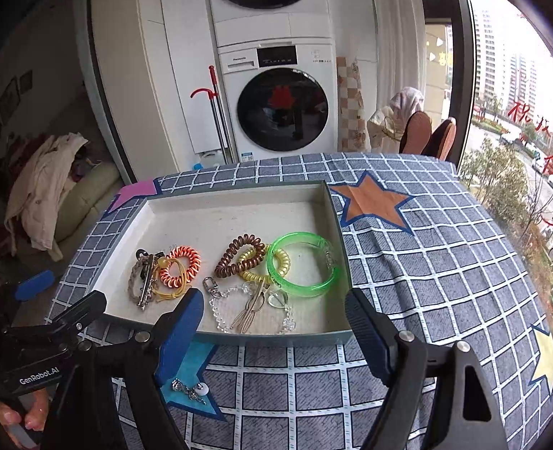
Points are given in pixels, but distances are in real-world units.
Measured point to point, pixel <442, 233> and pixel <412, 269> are 8.8 cm apart.
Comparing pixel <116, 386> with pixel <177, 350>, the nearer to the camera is pixel <177, 350>.
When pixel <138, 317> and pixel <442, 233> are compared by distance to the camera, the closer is pixel <138, 317>.
